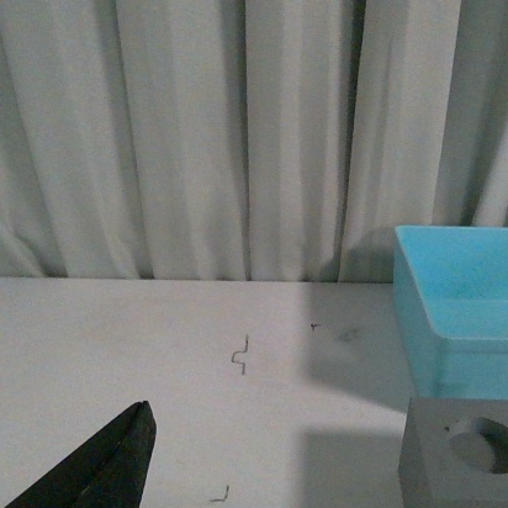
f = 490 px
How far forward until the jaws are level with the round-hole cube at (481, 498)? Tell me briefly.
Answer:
Approximately 4.5 inches.
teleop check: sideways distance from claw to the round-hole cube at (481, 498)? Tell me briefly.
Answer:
Just about 3.9 inches to the right.
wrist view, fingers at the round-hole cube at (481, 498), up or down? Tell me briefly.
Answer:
Looks like down.
